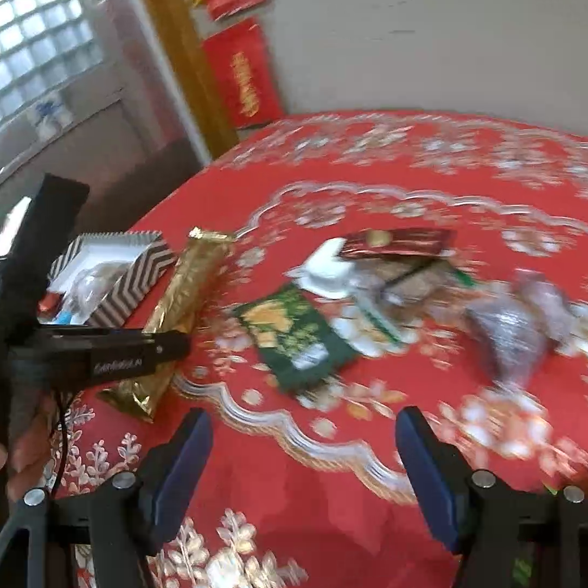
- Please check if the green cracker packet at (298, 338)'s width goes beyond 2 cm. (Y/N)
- Y.
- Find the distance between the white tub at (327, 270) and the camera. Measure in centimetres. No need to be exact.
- About 24 cm.
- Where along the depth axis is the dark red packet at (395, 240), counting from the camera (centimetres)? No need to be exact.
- About 22 cm.
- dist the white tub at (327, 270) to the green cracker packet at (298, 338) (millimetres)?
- About 59 mm.
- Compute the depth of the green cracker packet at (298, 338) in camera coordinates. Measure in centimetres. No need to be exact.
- About 21 cm.
